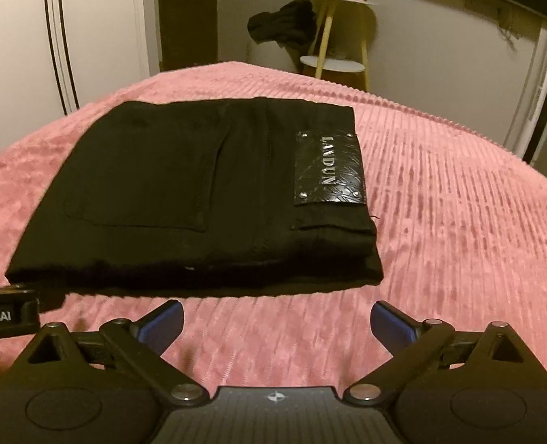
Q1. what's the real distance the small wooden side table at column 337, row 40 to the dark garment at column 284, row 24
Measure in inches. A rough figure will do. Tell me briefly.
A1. ~14 in

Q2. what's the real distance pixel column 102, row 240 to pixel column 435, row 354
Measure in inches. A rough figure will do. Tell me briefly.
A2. ~10 in

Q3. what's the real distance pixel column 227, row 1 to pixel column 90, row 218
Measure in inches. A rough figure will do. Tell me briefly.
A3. ~107 in

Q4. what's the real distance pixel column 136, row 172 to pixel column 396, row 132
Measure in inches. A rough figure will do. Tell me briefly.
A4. ~15 in

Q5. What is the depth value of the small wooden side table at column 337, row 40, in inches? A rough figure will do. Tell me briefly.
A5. Somewhere near 69 in.

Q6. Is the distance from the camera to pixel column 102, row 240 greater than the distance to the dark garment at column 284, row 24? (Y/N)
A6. N

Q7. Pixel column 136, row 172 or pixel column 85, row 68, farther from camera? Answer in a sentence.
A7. Pixel column 85, row 68 is further.

